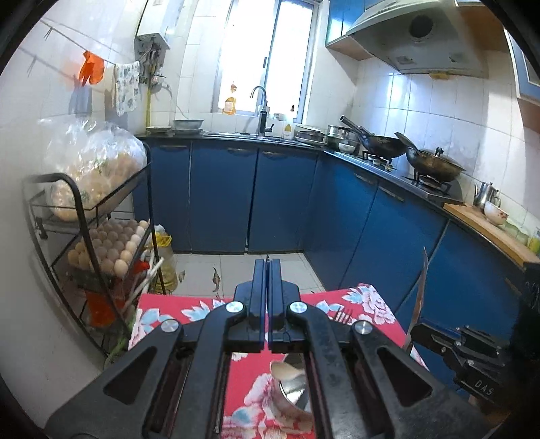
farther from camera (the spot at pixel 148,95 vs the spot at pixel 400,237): The spot at pixel 148,95.
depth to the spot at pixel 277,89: 1538 mm.
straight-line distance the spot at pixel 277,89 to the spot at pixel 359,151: 855 mm.
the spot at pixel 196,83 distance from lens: 1326 mm.
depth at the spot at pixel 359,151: 1472 mm.
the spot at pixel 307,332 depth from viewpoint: 67 mm.
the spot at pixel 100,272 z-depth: 312 mm.
